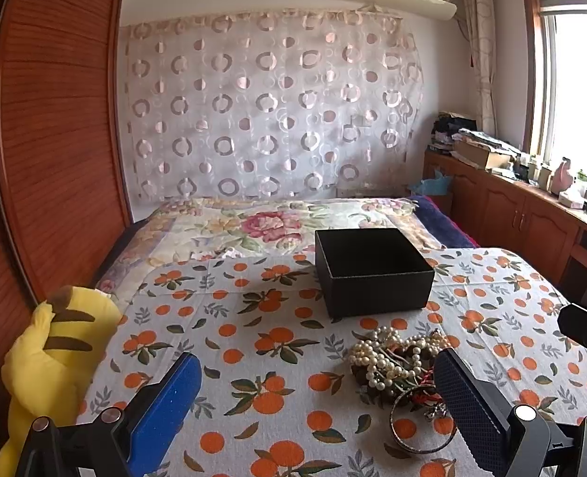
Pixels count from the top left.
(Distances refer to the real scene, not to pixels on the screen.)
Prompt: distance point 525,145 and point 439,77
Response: Roughly 911 mm in a straight line.

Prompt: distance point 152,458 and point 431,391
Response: Roughly 231 mm in a straight line.

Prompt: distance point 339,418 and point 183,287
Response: Roughly 282 mm in a straight line.

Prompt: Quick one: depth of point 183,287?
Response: Maybe 393 mm.

